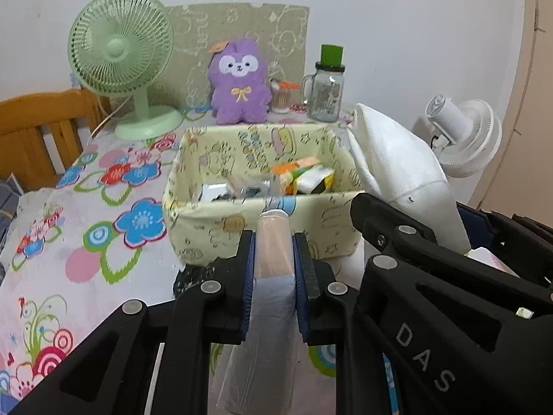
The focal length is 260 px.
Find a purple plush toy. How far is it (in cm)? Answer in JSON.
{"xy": [236, 73], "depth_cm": 54.7}
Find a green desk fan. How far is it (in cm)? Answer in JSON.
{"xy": [121, 39], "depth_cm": 34.9}
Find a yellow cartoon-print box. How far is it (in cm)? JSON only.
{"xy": [204, 231], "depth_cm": 21.5}
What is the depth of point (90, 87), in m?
0.392
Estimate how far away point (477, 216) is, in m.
0.096
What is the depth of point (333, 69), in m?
0.538
